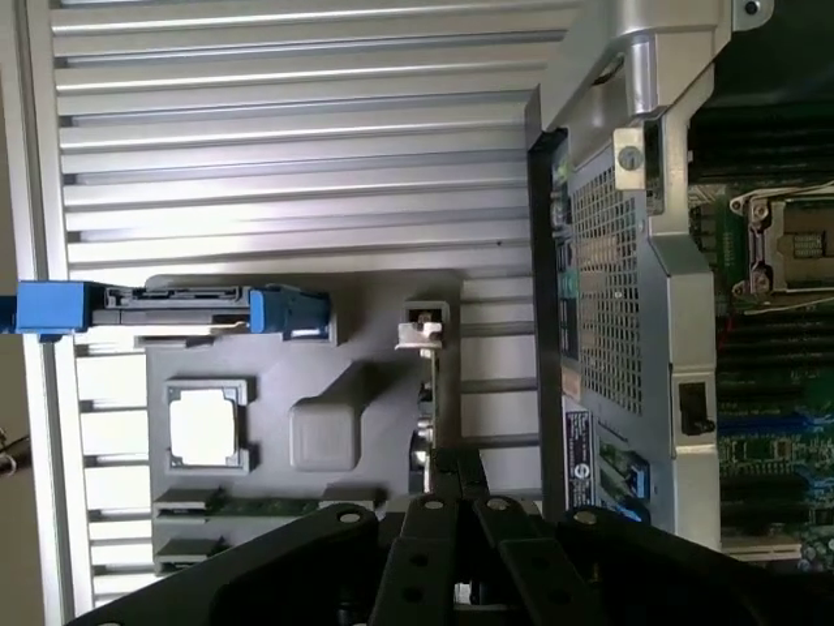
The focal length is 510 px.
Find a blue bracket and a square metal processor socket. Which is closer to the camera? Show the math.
Blue bracket: pixel (296, 313), depth ≈ 23.5 cm
Square metal processor socket: pixel (203, 407), depth ≈ 33.9 cm
Depths: 23.5 < 33.9
Closer: blue bracket
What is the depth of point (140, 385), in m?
0.359
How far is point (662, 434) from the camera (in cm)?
19.7
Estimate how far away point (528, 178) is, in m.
0.339
